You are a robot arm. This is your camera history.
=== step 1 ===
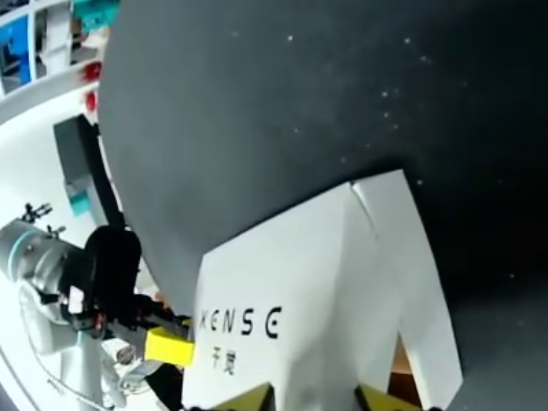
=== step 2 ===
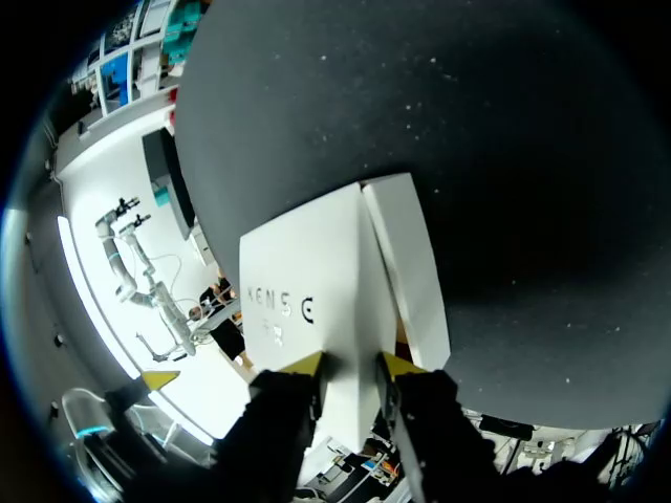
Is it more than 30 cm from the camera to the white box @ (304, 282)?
no

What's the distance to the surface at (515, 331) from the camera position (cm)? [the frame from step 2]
10.9 cm.

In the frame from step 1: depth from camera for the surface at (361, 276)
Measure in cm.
Depth: 11.7 cm.

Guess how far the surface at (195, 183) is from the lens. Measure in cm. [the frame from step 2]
Approximately 44.1 cm.

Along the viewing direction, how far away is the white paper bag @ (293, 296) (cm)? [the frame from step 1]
About 13.6 cm from the camera.

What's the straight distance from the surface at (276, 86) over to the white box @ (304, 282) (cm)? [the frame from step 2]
Close to 16.6 cm.

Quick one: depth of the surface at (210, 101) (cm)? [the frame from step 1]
It's about 24.5 cm away.

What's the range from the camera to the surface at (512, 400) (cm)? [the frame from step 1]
10.2 cm.

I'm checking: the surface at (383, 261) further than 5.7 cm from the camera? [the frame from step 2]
yes

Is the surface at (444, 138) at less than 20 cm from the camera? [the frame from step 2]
yes

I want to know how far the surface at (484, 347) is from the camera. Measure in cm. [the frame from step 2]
I'd estimate 13.2 cm.

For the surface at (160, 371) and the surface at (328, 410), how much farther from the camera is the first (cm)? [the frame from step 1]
The surface at (160, 371) is 160.5 cm farther back.

